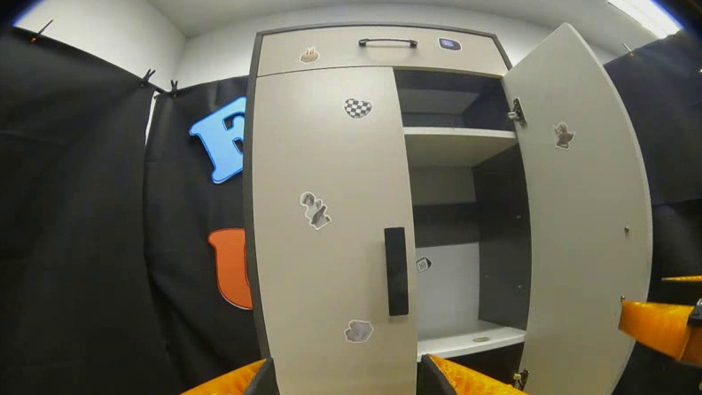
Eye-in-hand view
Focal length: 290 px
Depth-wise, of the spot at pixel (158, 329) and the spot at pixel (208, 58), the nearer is the spot at pixel (158, 329).
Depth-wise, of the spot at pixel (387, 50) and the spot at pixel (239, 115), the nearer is the spot at pixel (387, 50).
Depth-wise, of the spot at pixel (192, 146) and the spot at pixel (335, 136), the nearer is the spot at pixel (335, 136).
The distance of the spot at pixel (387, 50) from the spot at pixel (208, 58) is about 56.1 in.
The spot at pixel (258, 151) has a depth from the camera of 17.7 in.
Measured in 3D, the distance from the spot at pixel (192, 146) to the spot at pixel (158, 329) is 29.9 in.
